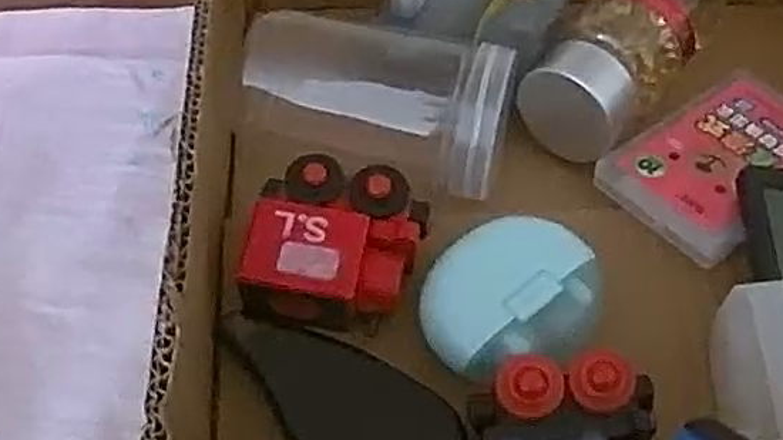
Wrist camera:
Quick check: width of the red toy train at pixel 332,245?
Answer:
around 2.0 inches
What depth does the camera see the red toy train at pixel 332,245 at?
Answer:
around 12.5 inches
